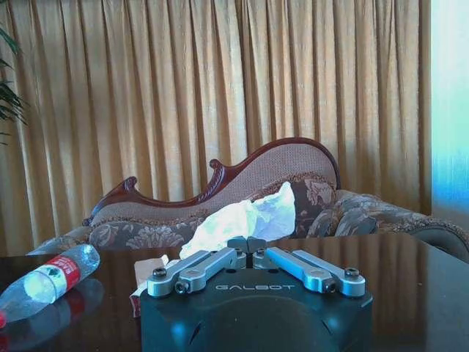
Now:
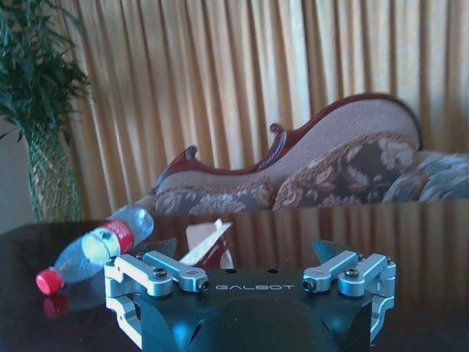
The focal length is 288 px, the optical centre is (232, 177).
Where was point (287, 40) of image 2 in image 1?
[227, 84]
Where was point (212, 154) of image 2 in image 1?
[151, 185]
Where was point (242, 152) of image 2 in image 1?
[181, 185]
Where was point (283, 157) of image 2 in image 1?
[222, 191]
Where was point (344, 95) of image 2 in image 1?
[277, 138]
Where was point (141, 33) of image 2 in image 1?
[83, 60]
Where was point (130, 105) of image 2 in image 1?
[66, 130]
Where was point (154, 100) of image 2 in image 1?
[93, 128]
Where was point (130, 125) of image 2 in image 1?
[64, 150]
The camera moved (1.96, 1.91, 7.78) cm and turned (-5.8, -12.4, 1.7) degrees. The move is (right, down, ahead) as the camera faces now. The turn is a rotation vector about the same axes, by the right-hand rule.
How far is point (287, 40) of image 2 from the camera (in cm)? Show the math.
Same point in image 1: (227, 84)
Lens distortion: small
Without the rotation = (227, 84) rotated by (5.8, 12.4, -1.7) degrees = (288, 48)
Shift in y = 48 - 40 = 8 px, too small to triangulate
Estimated depth ≈ 212.2 cm
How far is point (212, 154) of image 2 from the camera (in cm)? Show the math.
Same point in image 1: (151, 185)
Lens distortion: small
Without the rotation = (151, 185) rotated by (5.8, 12.4, -1.7) degrees = (215, 157)
Shift in x = 215 - 212 = 3 px, too small to triangulate
Estimated depth ≈ 242.8 cm
